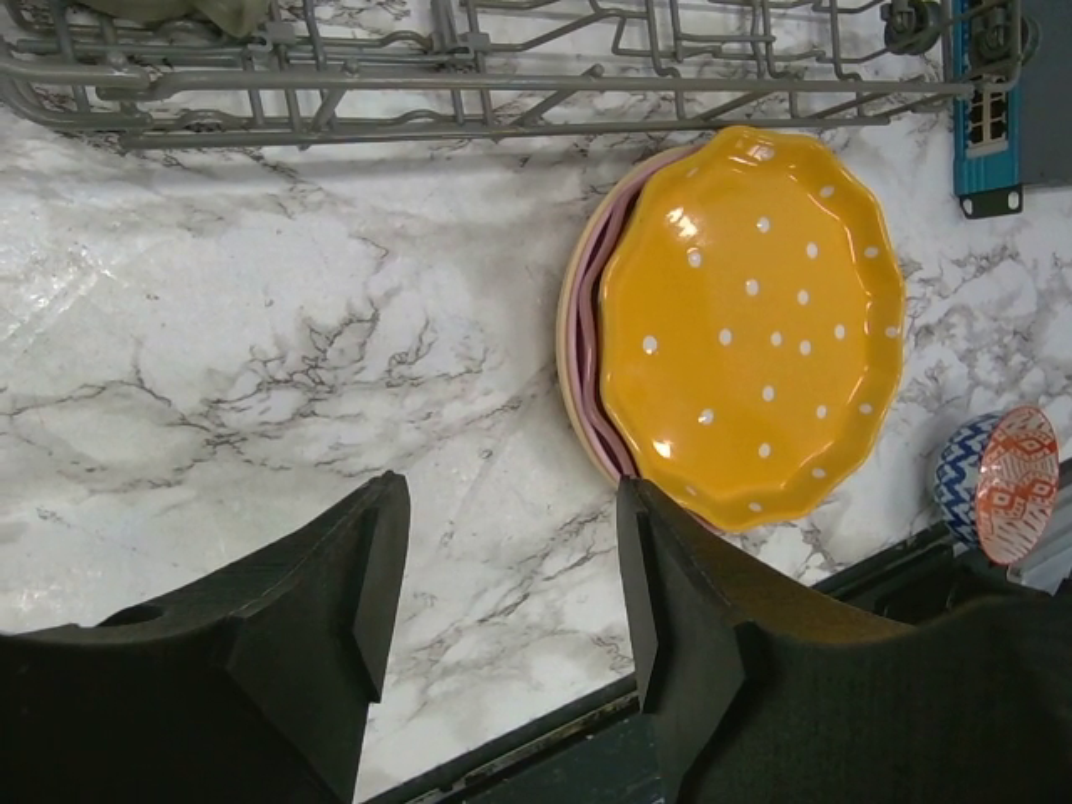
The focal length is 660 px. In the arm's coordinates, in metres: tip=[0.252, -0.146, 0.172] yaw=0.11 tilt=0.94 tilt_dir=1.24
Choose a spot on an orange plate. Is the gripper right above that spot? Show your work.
Orange plate: at (754, 319)
Where the gripper would land: (343, 435)
Offset right in the picture ~ 0.195 m
Offset up in the picture ~ 0.054 m
Picture right, in the arm's axes = (cos(yaw), sin(yaw)) = (cos(0.11), sin(0.11)) = (0.994, 0.110)
Picture up, in the arm's axes = (-sin(yaw), cos(yaw)) = (-0.110, 0.994)
Move = offset right * picture right + offset up * picture up = 0.195 * (0.994, 0.110) + 0.054 * (-0.110, 0.994) = (0.188, 0.075) m
Target = tip + move = (0.252, -0.146) + (0.188, 0.075) = (0.440, -0.071) m
Length of the move = sqrt(0.188**2 + 0.075**2) = 0.202 m
Lined up (within 0.02 m)? 0.202 >= 0.02, so no
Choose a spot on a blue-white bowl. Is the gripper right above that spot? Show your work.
Blue-white bowl: at (960, 486)
Where the gripper would land: (343, 435)
Offset right in the picture ~ 0.424 m
Offset up in the picture ~ -0.056 m
Picture right, in the arm's axes = (cos(yaw), sin(yaw)) = (cos(0.11), sin(0.11)) = (0.994, 0.110)
Picture up, in the arm's axes = (-sin(yaw), cos(yaw)) = (-0.110, 0.994)
Move = offset right * picture right + offset up * picture up = 0.424 * (0.994, 0.110) + (-0.056) * (-0.110, 0.994) = (0.428, -0.009) m
Target = tip + move = (0.252, -0.146) + (0.428, -0.009) = (0.680, -0.155) m
Length of the move = sqrt(0.428**2 + (-0.009)**2) = 0.428 m
Lined up (within 0.02 m)? 0.428 >= 0.02, so no
